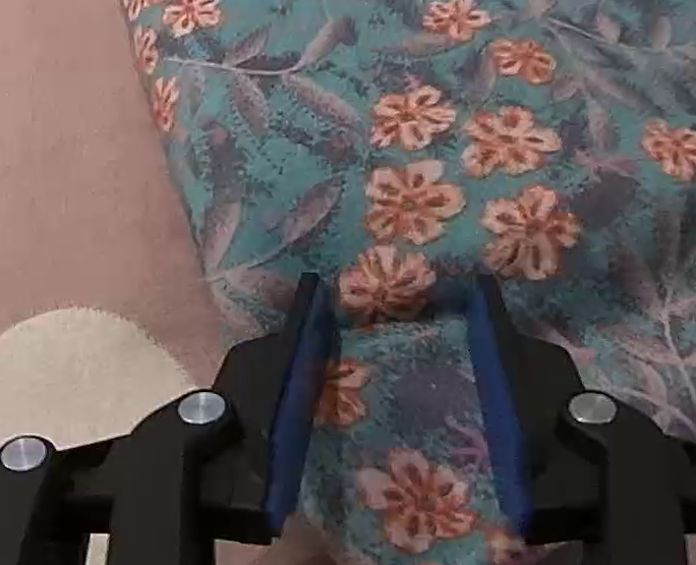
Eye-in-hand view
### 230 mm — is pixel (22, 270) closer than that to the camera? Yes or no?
Yes

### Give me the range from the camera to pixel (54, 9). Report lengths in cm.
Close to 19.3 cm.

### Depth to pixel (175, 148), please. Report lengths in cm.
14.2 cm from the camera.

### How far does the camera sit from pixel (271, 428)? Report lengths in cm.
It's 8.3 cm away.

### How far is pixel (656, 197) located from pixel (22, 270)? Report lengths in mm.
My estimate is 162 mm.

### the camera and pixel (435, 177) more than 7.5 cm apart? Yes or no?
Yes

